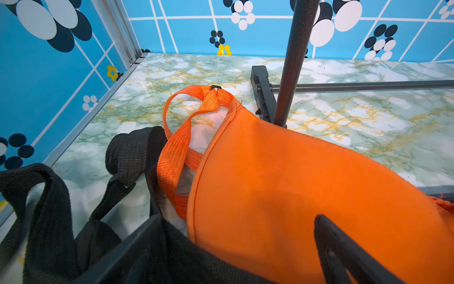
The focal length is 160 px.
To reach the strap located at (177, 155), the hand has to go left.
In the gripper's forward direction, the gap from the tips to the strap located at (177, 155) measures eighty-four millimetres.
